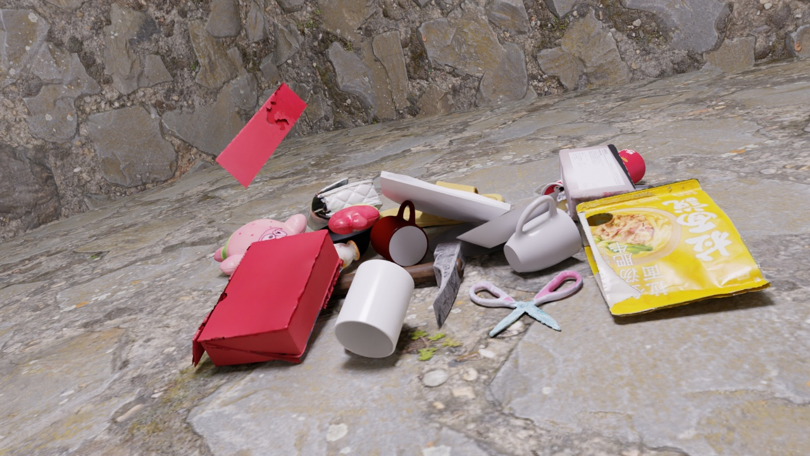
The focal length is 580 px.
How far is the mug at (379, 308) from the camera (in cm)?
70.0
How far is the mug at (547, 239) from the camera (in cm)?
80.3
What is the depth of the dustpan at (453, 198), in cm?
96.3
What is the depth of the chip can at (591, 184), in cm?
103.5
